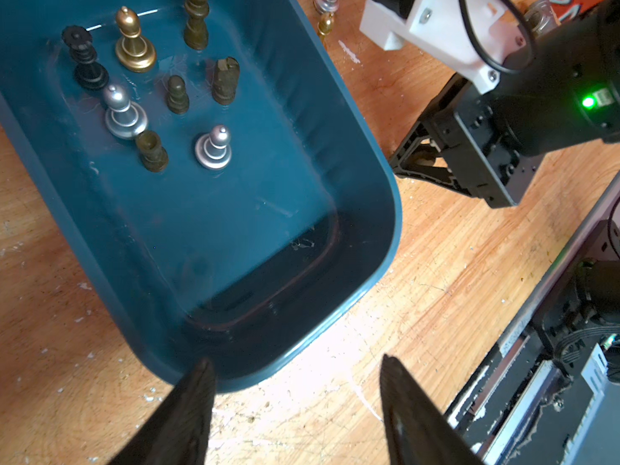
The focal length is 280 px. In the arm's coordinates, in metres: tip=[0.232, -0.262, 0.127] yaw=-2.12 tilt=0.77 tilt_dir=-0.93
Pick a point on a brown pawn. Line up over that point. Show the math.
Brown pawn: pixel (149, 143)
Spot straight below the gripper: (242, 326)
Gap right in the image ≈ -0.063 m
Gap up in the image ≈ 0.103 m
Image right, in the arm's axes = (cos(yaw), sin(yaw)) = (cos(-2.12), sin(-2.12)) = (-0.522, -0.853)
Image up, in the arm's axes = (-sin(yaw), cos(yaw)) = (0.853, -0.522)
Move = gap right × image right + gap up × image up = -0.063 × (-0.522, -0.853) + 0.103 × (0.853, -0.522) = (0.121, 0.000) m
New position = tip + move = (0.232, -0.262) + (0.121, 0.000) = (0.353, -0.262) m
Distance to move = √(0.121² + 0.000²) = 0.121 m
Lined up before the move (within 0.02 m)? 0.121 ≥ 0.02, so no
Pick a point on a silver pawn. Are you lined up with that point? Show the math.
Silver pawn: pixel (126, 118)
Spot straight below the gripper: (242, 326)
Gap right in the image ≈ -0.079 m
Gap up in the image ≈ 0.122 m
Image right, in the arm's axes = (cos(yaw), sin(yaw)) = (cos(-2.12), sin(-2.12)) = (-0.522, -0.853)
Image up, in the arm's axes = (-sin(yaw), cos(yaw)) = (0.853, -0.522)
Move = gap right × image right + gap up × image up = -0.079 × (-0.522, -0.853) + 0.122 × (0.853, -0.522) = (0.145, 0.004) m
New position = tip + move = (0.232, -0.262) + (0.145, 0.004) = (0.377, -0.258) m
Distance to move = √(0.145² + 0.004²) = 0.145 m
Lined up (within 0.02 m)? 0.145 ≥ 0.02, so no
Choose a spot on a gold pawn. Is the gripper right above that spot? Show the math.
Gold pawn: pixel (135, 52)
Spot straight below the gripper: (242, 326)
Gap right in the image ≈ -0.080 m
Gap up in the image ≈ 0.168 m
Image right, in the arm's axes = (cos(yaw), sin(yaw)) = (cos(-2.12), sin(-2.12)) = (-0.522, -0.853)
Image up, in the arm's axes = (-sin(yaw), cos(yaw)) = (0.853, -0.522)
Move = gap right × image right + gap up × image up = -0.080 × (-0.522, -0.853) + 0.168 × (0.853, -0.522) = (0.185, -0.019) m
New position = tip + move = (0.232, -0.262) + (0.185, -0.019) = (0.417, -0.281) m
Distance to move = √(0.185² + (-0.019)²) = 0.186 m
Lined up (within 0.02 m)? 0.186 ≥ 0.02, so no
